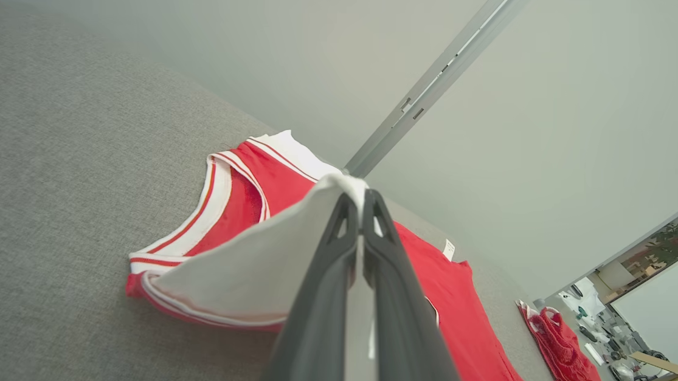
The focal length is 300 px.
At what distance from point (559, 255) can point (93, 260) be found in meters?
1.300

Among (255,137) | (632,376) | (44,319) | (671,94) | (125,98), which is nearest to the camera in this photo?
(44,319)

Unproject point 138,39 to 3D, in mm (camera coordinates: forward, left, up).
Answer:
(629, 434, 327)

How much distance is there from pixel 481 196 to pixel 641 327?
3362mm

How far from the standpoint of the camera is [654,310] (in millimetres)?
2672

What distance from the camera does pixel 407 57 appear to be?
0.679 metres

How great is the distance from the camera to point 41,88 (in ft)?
0.815

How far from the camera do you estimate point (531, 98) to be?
29.26 inches

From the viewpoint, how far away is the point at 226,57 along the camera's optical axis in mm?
663

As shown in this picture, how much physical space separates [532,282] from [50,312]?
1359 mm

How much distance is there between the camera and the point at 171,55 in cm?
65.2

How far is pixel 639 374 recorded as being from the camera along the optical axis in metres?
1.782

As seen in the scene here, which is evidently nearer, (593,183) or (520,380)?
(520,380)

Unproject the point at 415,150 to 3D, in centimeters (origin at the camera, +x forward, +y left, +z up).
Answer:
(82.1, -21.5, 11.3)

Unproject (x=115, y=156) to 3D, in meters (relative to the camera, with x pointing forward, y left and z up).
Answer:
(0.245, 0.185, 0.028)

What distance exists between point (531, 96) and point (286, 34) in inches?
24.86

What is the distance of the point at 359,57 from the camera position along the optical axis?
674 millimetres

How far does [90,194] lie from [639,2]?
3.525 feet

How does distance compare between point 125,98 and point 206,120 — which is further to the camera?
point 206,120

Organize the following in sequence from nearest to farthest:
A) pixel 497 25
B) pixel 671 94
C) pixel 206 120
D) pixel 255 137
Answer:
pixel 206 120 < pixel 255 137 < pixel 497 25 < pixel 671 94

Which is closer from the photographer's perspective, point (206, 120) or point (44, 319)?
point (44, 319)

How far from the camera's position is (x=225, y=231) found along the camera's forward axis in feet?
0.832

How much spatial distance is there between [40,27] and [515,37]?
2.770 feet
